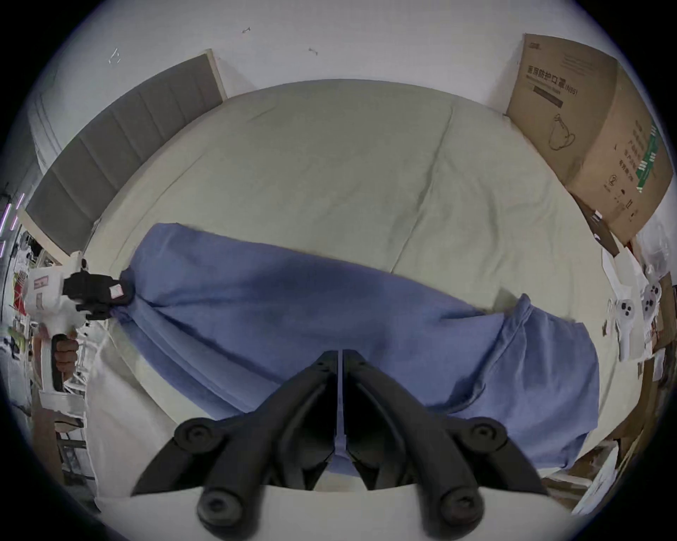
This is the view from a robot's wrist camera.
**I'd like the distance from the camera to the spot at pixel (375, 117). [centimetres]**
35.4cm

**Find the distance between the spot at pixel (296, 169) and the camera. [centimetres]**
26.6cm

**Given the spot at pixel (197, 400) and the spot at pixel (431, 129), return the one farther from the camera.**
the spot at pixel (431, 129)

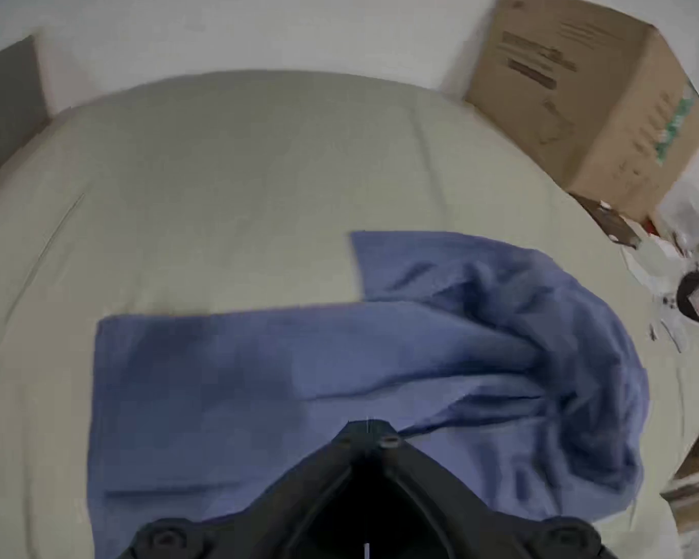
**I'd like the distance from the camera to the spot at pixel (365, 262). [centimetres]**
26.0cm

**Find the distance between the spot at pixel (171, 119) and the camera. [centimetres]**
43.5cm

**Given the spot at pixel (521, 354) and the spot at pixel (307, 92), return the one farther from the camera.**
the spot at pixel (307, 92)

